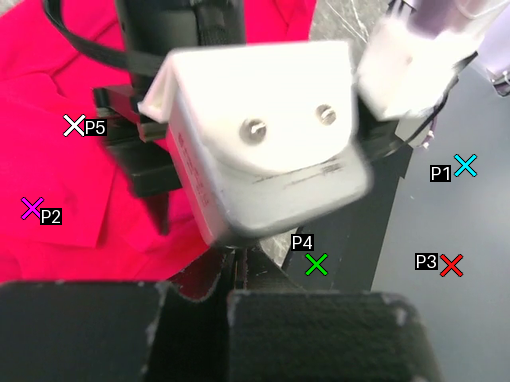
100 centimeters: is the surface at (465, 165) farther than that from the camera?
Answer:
no
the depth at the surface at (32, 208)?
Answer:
29.2 centimeters
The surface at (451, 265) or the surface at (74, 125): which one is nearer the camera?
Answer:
the surface at (74, 125)
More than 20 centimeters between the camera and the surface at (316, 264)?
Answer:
yes
